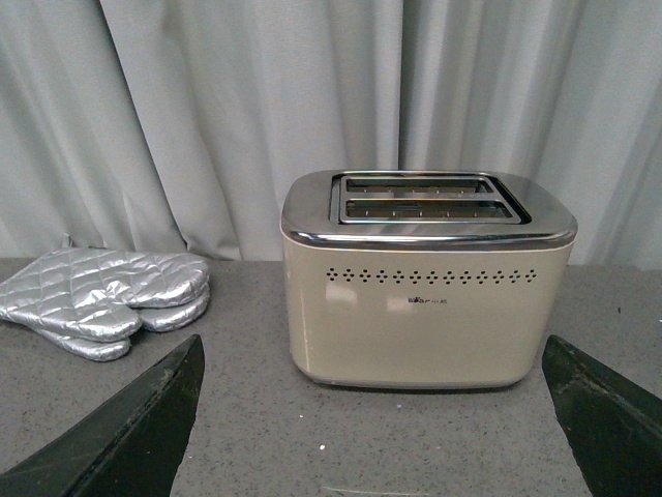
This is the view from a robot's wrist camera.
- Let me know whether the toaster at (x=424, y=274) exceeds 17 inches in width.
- No
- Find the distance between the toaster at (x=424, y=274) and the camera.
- The distance from the camera to the toaster at (x=424, y=274) is 330 millimetres.
